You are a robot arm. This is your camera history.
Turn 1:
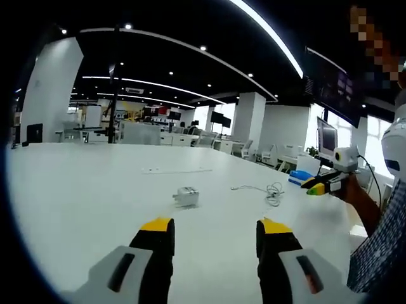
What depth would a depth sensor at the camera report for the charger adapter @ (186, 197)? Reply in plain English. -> Roughly 10.7 inches.
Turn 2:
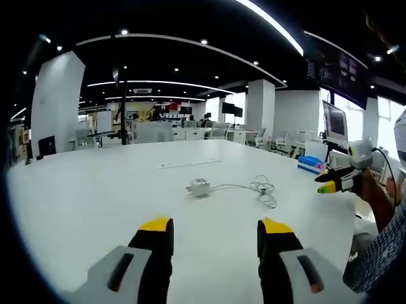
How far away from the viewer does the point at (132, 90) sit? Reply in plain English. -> Looks like 184.7 inches.
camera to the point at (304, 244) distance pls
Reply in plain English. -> 6.0 inches, roughly.
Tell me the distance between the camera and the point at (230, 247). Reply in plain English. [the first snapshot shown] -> I'd estimate 7.0 inches.
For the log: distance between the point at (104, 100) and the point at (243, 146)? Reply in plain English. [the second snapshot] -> Best guess: 245.6 inches.
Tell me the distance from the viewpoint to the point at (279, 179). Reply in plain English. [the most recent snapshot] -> The camera is 16.7 inches from the point at (279, 179).
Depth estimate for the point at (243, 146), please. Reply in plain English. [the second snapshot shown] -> Looks like 40.7 inches.
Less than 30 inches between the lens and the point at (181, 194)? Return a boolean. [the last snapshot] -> true
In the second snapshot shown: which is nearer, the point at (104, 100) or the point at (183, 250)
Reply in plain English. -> The point at (183, 250), it seems.
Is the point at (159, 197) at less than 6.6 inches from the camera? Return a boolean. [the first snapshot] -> false
